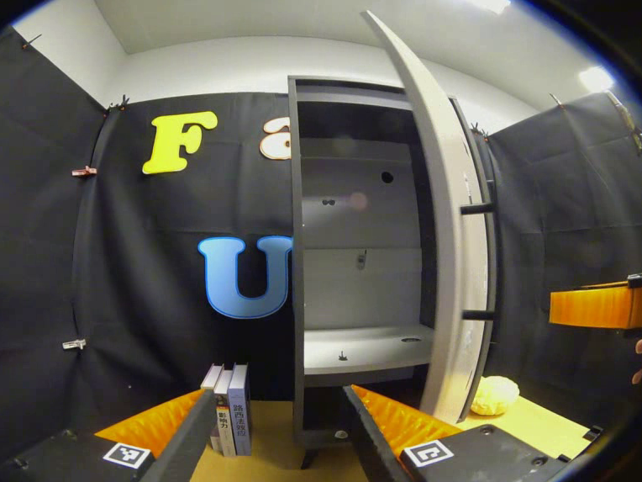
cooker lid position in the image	Can't see any cooker lid.
